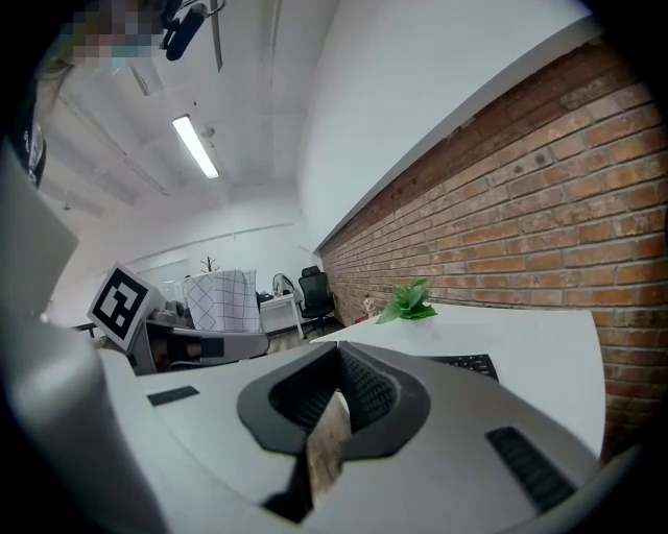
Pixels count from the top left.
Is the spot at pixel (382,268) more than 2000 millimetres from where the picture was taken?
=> nope
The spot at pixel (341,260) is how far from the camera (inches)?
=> approximately 77.2 inches
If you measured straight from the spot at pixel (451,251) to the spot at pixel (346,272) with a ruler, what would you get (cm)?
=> approximately 138.0 centimetres
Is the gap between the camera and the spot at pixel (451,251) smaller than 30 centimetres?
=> nope
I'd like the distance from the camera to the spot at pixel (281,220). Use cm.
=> approximately 301.3 centimetres
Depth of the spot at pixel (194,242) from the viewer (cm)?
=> approximately 250.8 centimetres
